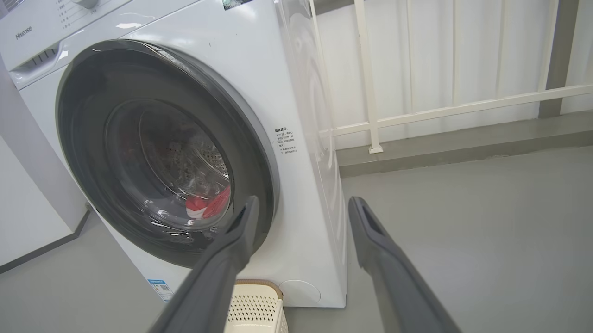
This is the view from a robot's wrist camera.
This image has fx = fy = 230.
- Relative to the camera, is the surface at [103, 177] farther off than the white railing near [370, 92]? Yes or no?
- No.
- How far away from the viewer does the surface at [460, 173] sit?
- Around 103.3 cm.
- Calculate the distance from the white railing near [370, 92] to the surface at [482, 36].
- Around 54.4 cm.
